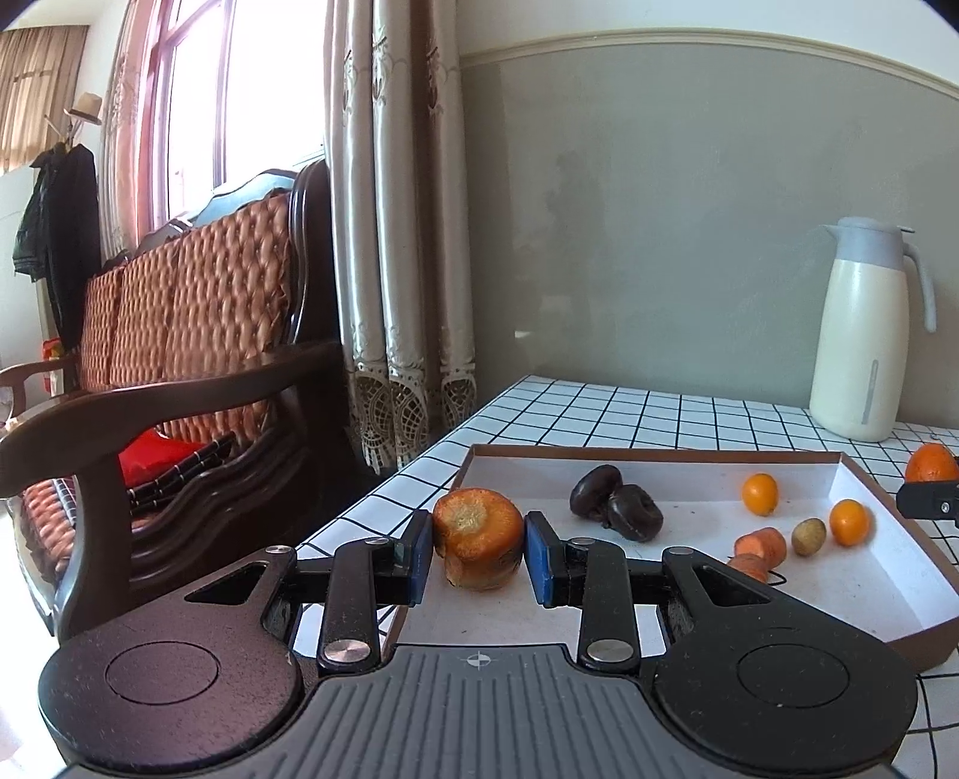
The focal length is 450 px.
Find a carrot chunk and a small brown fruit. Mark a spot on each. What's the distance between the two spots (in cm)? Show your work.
Carrot chunk: pixel (478, 535), depth ≈ 13.7 cm
Small brown fruit: pixel (808, 537), depth ≈ 24.3 cm
Gap in the image plane ≈ 23.5 cm
Depth gap = 24.3 − 13.7 = 10.6 cm
Straight-line distance = √(gap in the image plane² + depth gap²) = √(23.5² + 10.6²) = 25.8 cm
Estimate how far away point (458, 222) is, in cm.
62.4
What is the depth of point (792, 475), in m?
0.31
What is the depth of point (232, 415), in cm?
74.7
